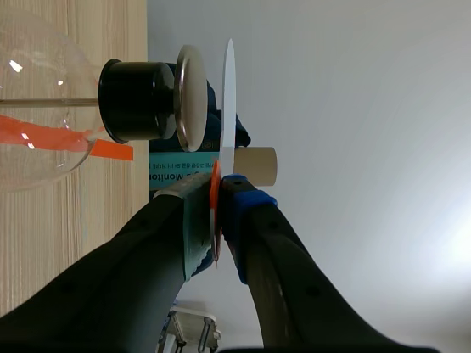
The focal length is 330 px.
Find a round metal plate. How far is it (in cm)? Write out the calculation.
Pixel: (187, 98)
Opposite edges: (190, 46), (190, 151)
Apparent size = 151 - 46 = 105 px
True size ≈ 4.7 cm
Distance = focal length * true size / apparent size = 330 * 4.7 / 105 = 14.8 cm
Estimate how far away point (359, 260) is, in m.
1.69
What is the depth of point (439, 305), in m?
1.97
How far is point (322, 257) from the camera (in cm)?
168.1
